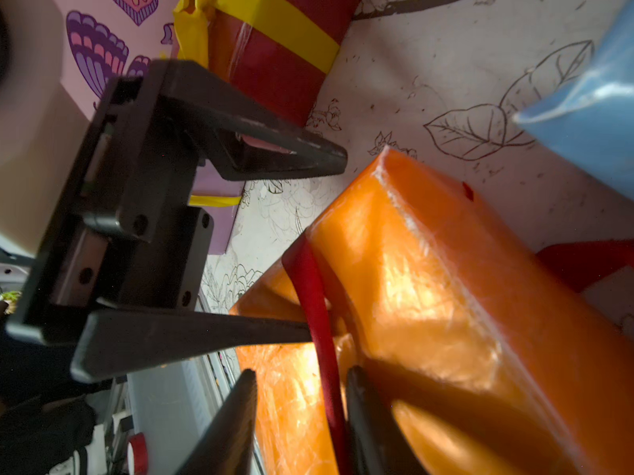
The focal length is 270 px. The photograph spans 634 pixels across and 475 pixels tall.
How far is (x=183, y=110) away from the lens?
10.6 cm

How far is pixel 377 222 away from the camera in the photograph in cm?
8.7

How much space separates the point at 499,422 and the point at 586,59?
0.134 meters

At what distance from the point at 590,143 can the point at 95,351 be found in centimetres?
14.0

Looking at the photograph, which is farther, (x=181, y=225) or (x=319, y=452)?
(x=181, y=225)

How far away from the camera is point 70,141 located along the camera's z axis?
0.097 meters

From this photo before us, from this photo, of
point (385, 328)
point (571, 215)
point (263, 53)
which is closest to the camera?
point (385, 328)

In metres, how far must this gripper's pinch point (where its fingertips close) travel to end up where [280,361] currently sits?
0.027

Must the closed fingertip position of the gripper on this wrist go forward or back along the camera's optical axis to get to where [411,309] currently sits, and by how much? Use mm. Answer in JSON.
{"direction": "back", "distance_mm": 17}

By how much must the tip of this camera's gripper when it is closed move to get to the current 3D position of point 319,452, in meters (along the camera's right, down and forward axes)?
(0.006, 0.026, 0.005)

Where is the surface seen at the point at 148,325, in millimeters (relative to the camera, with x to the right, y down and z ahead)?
(-54, 26, 82)

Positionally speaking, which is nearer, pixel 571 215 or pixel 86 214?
pixel 86 214

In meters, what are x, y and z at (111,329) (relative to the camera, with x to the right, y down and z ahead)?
(-0.063, 0.026, 0.078)

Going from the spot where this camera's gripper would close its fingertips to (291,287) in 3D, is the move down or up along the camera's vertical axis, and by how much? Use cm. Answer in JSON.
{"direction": "up", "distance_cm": 2.8}

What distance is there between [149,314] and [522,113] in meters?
0.119

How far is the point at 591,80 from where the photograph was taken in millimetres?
56

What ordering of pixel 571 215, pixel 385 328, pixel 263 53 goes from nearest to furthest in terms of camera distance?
pixel 385 328 < pixel 571 215 < pixel 263 53

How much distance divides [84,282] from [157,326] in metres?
0.038

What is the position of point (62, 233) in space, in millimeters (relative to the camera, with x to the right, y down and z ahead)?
(-91, -1, 89)

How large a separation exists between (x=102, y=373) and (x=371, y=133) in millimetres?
177

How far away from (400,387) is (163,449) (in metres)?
0.580

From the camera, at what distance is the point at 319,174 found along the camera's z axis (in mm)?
134

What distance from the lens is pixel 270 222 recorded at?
25.7 centimetres

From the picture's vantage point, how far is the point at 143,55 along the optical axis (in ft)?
1.652

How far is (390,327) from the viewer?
0.083 meters

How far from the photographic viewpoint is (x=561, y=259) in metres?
0.115

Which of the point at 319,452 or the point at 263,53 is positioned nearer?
the point at 319,452
